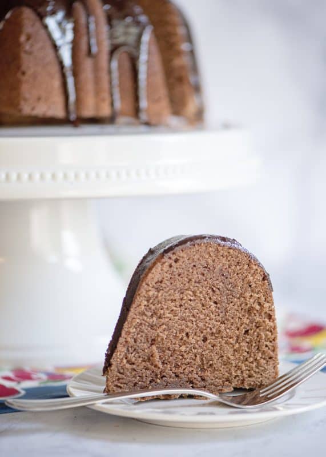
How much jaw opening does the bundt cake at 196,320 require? 3.5 inches
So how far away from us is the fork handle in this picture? 23.4 inches
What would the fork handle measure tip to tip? 4.2 inches
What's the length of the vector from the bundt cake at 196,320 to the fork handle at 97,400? 3.1 inches
